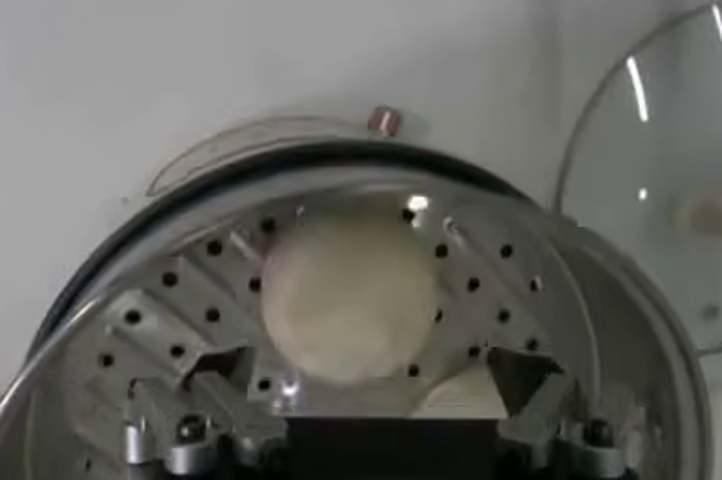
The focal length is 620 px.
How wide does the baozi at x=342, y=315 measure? 7.2 centimeters
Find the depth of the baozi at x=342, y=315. 24.1 centimeters
